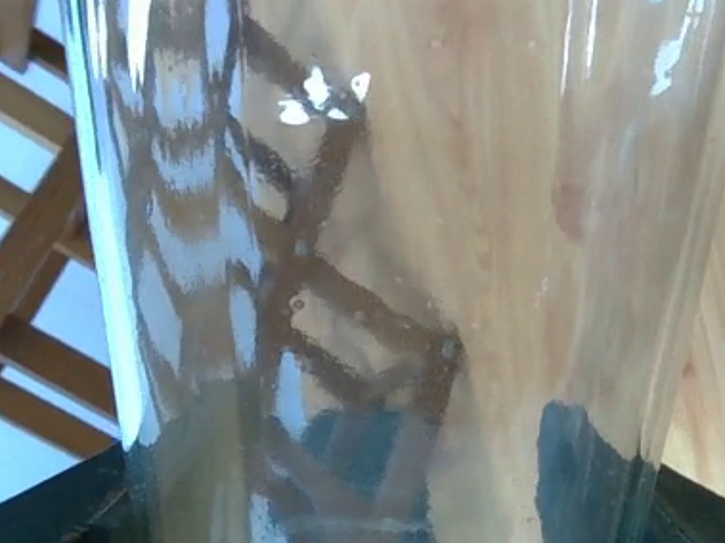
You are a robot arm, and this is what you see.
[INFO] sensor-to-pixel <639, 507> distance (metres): 0.091
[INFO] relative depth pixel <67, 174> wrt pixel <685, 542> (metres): 0.315
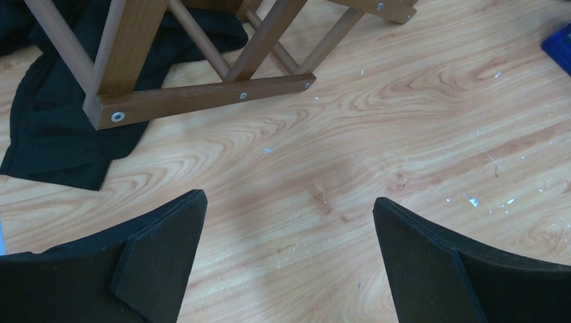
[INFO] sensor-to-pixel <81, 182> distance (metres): 0.301
